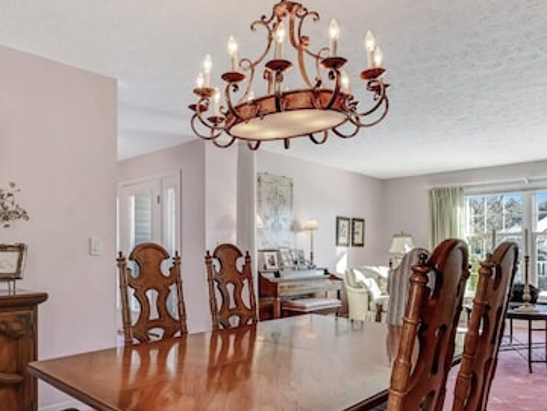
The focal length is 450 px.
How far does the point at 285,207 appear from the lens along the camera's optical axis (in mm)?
6093

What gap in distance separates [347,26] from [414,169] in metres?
4.83

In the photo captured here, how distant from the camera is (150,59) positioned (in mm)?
3024

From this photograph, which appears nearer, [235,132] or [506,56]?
[235,132]

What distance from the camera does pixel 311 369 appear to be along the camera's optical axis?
62.4 inches

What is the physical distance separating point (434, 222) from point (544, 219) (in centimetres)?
148

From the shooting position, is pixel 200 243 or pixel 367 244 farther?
pixel 367 244

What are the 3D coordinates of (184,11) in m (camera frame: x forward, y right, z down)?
(2.43, -0.48, -1.01)

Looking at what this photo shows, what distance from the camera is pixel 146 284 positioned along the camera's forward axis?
2159mm

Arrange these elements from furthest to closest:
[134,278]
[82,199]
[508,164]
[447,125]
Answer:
[508,164] → [447,125] → [82,199] → [134,278]

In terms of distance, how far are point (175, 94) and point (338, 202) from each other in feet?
12.9

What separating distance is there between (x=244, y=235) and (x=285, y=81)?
1889 mm

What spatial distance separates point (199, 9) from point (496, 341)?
6.81 ft

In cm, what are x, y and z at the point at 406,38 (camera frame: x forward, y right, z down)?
(283, 79, -98)

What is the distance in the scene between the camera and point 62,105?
9.93ft

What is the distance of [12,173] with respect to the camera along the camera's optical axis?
2.73 metres

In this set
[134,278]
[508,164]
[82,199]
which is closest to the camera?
[134,278]

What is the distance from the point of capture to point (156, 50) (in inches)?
114

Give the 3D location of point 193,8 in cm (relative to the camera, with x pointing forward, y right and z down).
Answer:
(241, -42, -102)

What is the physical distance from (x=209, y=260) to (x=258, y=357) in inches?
32.2

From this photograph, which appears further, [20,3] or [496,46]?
[496,46]

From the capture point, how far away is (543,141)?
544 cm

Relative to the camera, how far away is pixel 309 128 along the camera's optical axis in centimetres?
214
